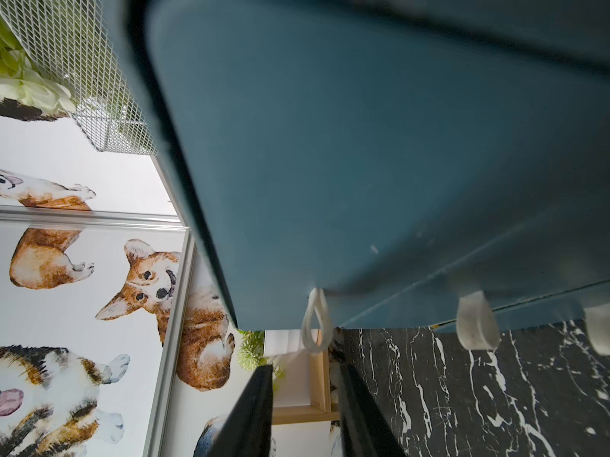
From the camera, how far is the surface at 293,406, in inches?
23.1 in

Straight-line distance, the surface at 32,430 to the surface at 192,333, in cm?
33.9 cm

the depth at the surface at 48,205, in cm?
70.0 cm

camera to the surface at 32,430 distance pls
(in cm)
52.5 cm

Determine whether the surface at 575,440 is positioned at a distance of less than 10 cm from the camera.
No

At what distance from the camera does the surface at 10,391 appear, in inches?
21.5 in

